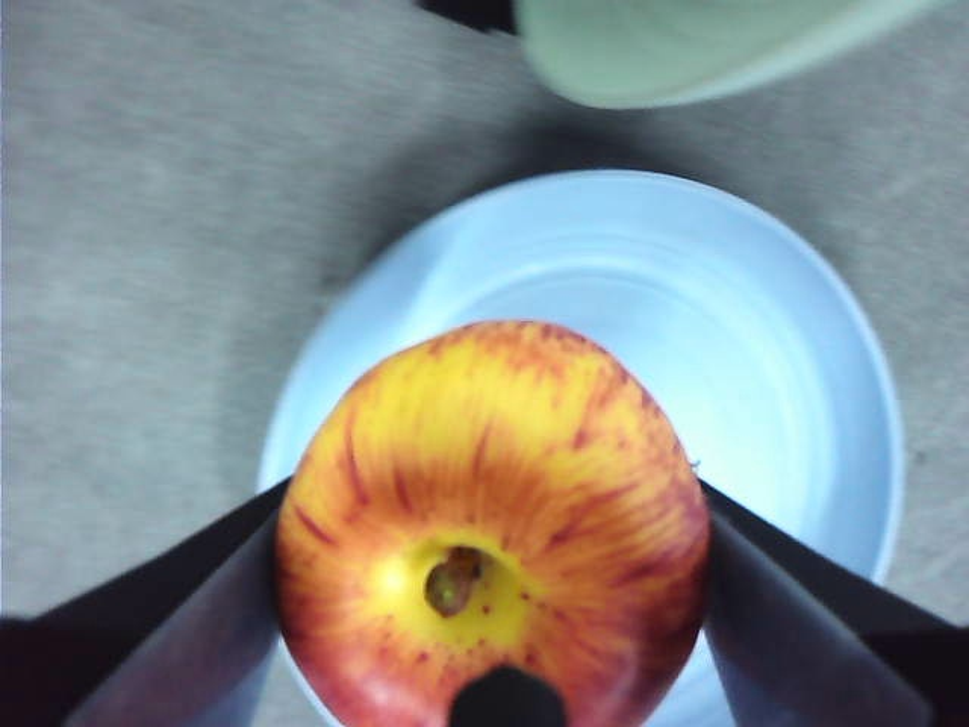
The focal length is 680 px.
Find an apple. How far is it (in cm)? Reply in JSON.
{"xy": [492, 508], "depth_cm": 9.1}
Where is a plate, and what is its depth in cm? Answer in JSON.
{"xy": [759, 355], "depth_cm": 23.4}
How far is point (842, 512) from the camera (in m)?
0.239
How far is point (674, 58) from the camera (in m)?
0.132
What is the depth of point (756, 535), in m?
0.105
